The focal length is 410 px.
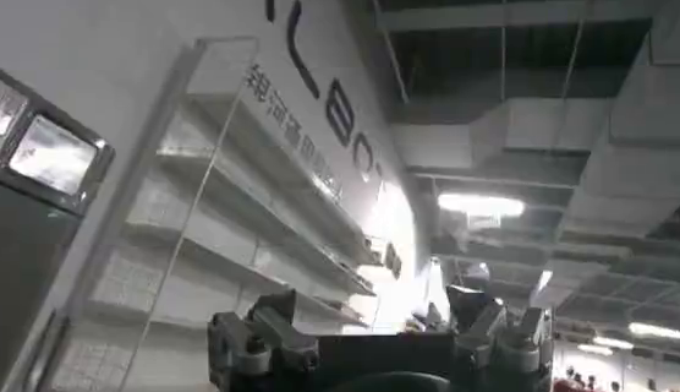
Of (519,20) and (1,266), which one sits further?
(519,20)

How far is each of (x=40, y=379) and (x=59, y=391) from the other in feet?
0.257

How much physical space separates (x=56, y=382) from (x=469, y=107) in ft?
16.390

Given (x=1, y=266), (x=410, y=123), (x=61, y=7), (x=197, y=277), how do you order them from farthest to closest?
(x=410, y=123), (x=197, y=277), (x=61, y=7), (x=1, y=266)

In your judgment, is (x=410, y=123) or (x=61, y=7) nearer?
(x=61, y=7)

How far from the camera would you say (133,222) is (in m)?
1.732

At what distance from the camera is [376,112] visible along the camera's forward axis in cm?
499.5

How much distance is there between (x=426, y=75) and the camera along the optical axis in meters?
5.768

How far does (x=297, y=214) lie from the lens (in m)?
3.279

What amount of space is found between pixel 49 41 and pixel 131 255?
2.789 feet

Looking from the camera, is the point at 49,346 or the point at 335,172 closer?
the point at 49,346

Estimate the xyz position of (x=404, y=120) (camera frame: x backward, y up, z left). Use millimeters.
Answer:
(-5500, 1020, -878)

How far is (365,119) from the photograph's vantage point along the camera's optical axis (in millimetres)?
4632

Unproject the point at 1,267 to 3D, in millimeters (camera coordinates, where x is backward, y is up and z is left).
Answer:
(-564, -97, 460)

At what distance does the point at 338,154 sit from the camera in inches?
158.21

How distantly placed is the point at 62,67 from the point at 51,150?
115.7cm

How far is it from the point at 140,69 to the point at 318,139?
1915mm

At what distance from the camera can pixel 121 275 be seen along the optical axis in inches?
66.44

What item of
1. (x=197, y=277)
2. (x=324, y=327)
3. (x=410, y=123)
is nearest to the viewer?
(x=197, y=277)

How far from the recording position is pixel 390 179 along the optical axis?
5864 millimetres

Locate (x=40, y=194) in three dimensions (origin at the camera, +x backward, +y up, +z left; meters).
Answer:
(-0.596, 0.003, 0.430)

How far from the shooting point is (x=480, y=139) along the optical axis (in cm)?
551.7

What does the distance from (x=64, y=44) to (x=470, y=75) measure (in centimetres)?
500.9
